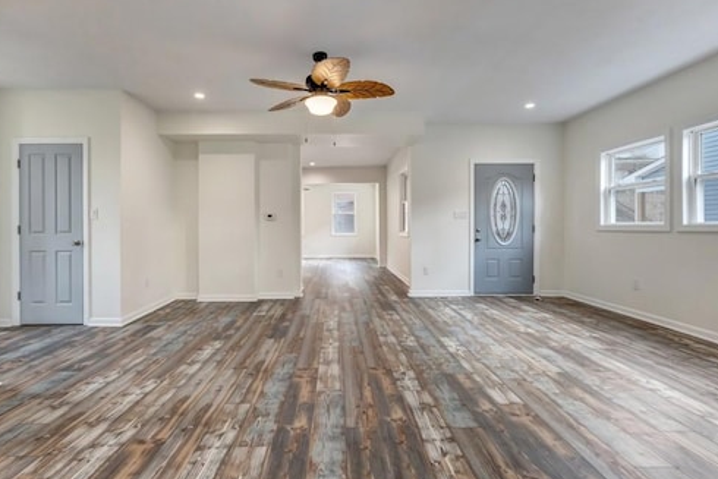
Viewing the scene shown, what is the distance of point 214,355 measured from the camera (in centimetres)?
330

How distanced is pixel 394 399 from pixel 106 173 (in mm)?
3963

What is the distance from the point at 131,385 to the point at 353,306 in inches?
123

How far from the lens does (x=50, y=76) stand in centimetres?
361

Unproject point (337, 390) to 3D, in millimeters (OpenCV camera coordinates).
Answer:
(-166, 1047, 2631)

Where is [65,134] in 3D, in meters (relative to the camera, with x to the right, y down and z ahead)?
(-3.43, -1.23, 3.99)

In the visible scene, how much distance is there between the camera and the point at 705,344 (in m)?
3.86

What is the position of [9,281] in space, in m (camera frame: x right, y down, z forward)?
(-4.07, 0.49, 4.00)

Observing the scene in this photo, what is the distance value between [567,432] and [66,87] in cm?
556

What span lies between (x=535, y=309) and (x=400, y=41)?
12.9 feet

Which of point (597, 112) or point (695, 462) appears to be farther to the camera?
point (597, 112)

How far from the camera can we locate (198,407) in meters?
2.33

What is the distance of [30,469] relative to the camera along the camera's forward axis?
169 centimetres

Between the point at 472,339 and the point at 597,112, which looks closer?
the point at 472,339

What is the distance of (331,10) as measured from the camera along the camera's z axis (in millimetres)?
2646

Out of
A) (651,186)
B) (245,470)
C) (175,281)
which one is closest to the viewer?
(245,470)

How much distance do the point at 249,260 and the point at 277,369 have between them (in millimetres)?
2934

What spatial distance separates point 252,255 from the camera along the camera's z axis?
18.5 ft

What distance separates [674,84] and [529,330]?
308 centimetres

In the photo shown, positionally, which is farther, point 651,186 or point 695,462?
point 651,186

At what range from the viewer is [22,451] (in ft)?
5.95

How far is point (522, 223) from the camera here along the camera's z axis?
6201 millimetres

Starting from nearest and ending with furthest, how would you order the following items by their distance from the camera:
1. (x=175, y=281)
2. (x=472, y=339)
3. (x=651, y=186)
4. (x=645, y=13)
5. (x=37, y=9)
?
(x=37, y=9), (x=645, y=13), (x=472, y=339), (x=651, y=186), (x=175, y=281)
